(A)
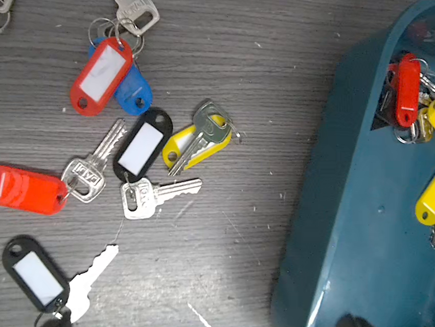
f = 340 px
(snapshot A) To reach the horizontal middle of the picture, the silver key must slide right.
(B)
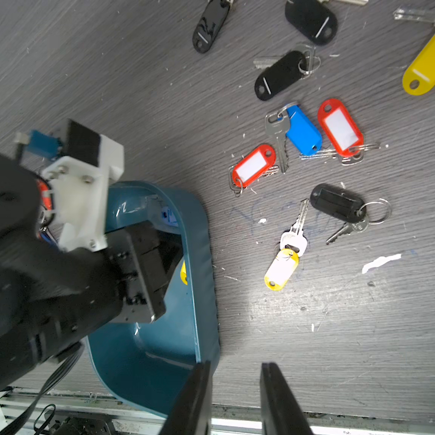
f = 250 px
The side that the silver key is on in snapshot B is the right.
